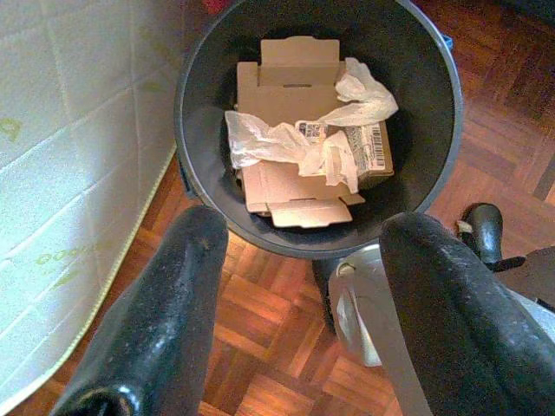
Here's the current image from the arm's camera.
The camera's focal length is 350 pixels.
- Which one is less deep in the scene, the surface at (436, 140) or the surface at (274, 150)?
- The surface at (436, 140)
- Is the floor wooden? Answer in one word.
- Yes
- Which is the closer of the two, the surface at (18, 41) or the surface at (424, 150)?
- The surface at (18, 41)
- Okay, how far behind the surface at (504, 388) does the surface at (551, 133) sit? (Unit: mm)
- About 581 mm
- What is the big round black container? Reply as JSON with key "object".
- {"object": "bin"}
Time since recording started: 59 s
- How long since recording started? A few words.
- 59 seconds
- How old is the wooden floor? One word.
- Unknown
